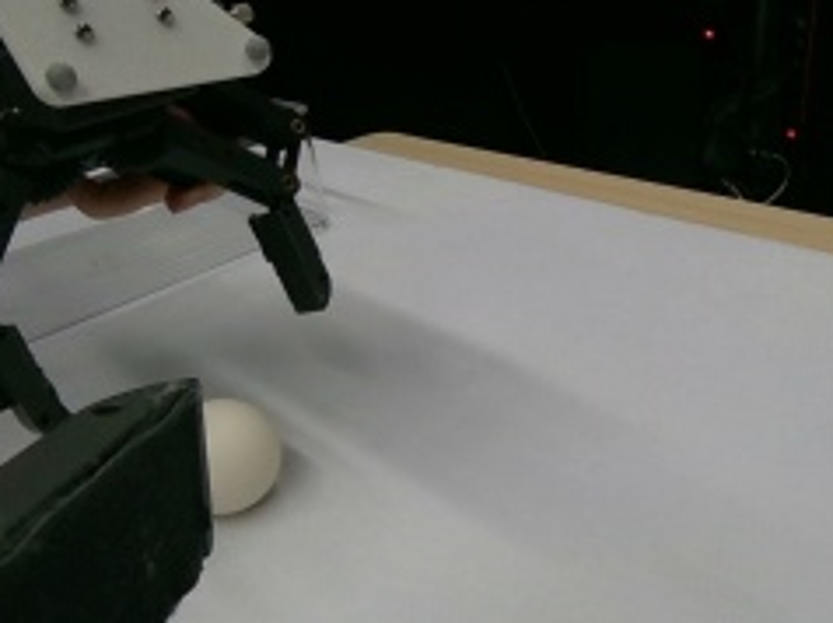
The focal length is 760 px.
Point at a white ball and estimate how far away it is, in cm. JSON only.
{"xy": [243, 446], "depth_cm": 25.6}
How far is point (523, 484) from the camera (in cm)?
27.1
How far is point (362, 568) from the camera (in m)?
0.245
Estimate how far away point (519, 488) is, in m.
0.270
